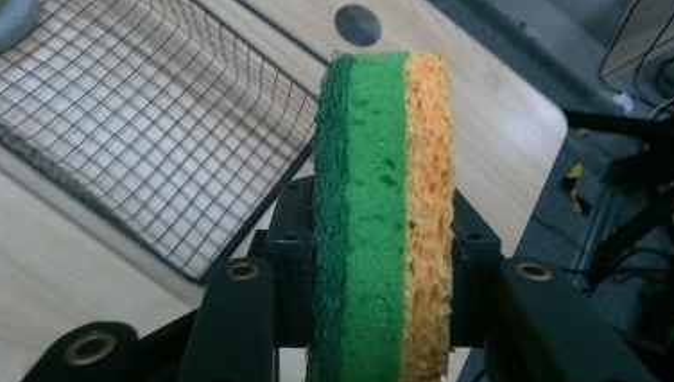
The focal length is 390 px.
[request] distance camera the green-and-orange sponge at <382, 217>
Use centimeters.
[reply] 7.0 centimeters
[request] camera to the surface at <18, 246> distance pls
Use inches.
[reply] 10.2 inches
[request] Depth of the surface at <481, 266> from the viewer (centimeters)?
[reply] 7.6 centimeters
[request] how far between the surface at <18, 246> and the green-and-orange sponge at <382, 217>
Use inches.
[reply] 11.6 inches
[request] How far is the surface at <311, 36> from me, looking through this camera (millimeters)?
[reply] 367 millimeters
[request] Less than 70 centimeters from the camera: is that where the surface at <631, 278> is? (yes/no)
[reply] No
